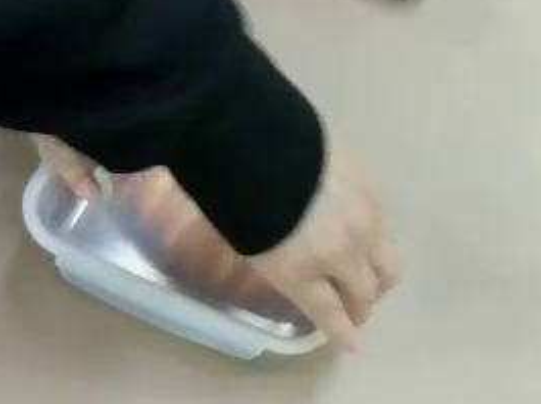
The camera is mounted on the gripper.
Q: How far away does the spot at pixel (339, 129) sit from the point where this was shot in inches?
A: Approx. 21.9 inches.
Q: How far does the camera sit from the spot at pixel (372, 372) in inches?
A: Approx. 18.0 inches.
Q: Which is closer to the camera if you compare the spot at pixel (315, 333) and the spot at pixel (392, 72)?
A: The spot at pixel (315, 333).
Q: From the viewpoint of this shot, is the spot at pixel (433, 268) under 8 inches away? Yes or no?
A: No.
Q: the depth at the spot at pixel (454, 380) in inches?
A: Approx. 18.4 inches.
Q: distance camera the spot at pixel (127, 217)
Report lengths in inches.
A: Approx. 18.2 inches.
